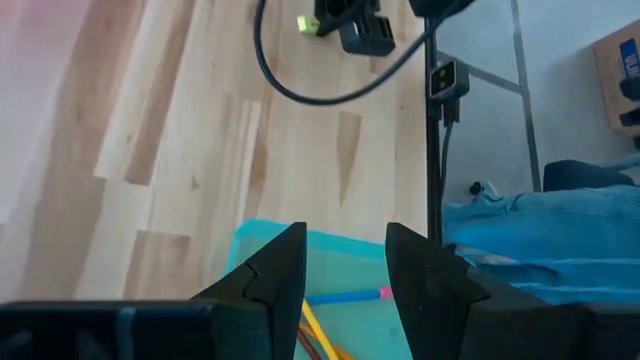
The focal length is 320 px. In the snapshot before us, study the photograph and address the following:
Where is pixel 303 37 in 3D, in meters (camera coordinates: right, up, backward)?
(-0.023, 0.180, -0.399)

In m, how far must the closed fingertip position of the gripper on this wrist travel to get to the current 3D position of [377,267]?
0.272

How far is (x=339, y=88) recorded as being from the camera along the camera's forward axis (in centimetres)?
40.3

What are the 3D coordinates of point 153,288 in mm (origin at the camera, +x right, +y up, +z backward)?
(-144, -90, -275)

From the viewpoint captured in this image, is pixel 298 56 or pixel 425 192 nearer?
pixel 298 56

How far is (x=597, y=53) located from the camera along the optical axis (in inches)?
97.48

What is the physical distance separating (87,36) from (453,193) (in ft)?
5.106

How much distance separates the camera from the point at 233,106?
1.121ft

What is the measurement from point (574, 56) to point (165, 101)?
303.7cm

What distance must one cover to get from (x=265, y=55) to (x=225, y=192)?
6.59 inches

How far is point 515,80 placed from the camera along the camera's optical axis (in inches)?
79.49

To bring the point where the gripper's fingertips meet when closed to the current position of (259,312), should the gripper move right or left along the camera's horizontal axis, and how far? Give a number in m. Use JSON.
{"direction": "left", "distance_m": 0.020}

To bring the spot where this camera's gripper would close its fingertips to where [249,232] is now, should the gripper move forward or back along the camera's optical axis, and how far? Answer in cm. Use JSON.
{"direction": "forward", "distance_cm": 20.9}

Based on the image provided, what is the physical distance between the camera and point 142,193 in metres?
0.289

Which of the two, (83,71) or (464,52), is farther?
(464,52)

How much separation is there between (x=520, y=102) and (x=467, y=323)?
233.1 cm

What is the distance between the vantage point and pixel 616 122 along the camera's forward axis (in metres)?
2.309

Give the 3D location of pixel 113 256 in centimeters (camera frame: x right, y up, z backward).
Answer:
(-17.5, -6.2, -26.9)

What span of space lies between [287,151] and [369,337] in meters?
0.217

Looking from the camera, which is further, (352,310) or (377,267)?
(377,267)

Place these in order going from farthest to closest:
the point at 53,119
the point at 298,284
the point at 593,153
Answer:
the point at 593,153
the point at 53,119
the point at 298,284

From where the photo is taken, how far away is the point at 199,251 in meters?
0.297

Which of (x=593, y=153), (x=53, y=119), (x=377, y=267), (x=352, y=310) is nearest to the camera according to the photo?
(x=53, y=119)

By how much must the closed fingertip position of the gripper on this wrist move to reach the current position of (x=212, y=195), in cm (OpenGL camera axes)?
(-11.6, 0.7, -20.3)

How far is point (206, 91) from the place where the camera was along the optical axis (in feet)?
1.096

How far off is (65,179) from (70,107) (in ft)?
0.214

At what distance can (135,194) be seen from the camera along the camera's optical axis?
286mm
